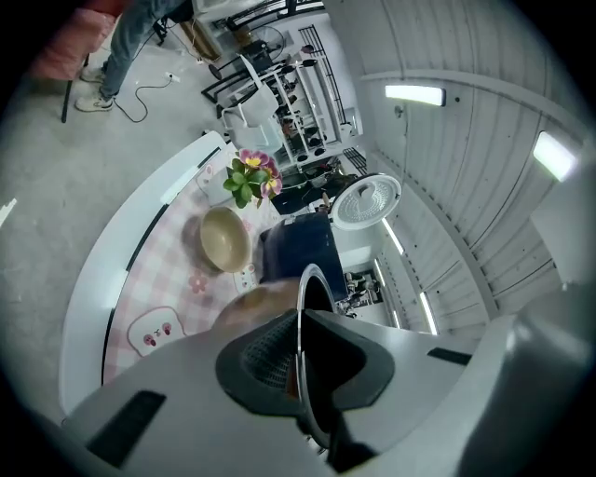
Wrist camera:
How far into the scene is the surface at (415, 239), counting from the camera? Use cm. 277.6 centimeters.
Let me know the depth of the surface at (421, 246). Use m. 2.591 meters.
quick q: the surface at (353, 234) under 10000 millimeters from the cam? Yes.
